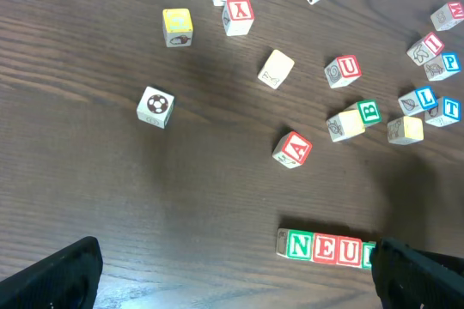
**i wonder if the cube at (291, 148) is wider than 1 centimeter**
Yes

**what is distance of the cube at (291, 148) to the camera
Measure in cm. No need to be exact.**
32 centimeters

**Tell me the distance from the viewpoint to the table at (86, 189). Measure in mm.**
285 millimeters

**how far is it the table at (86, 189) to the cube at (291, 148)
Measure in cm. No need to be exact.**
22 centimeters

